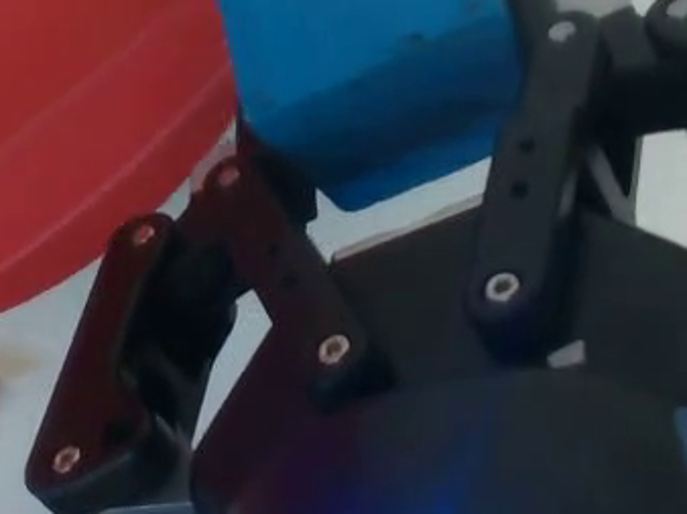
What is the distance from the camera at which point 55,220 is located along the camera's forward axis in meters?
0.36

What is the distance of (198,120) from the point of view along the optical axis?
0.34m

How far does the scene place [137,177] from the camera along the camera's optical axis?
346 millimetres

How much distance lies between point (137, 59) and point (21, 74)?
0.03 meters

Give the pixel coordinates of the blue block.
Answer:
[368, 5]

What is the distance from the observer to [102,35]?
0.33 metres

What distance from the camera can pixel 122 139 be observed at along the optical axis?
13.47 inches

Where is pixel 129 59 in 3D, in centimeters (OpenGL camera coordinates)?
(-5.9, 5.4, -33.4)

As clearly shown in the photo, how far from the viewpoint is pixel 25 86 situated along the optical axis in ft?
1.12

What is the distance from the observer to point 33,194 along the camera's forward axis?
360 millimetres

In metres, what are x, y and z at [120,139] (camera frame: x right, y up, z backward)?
(-0.062, 0.033, -0.343)

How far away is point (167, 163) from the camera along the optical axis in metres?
0.34
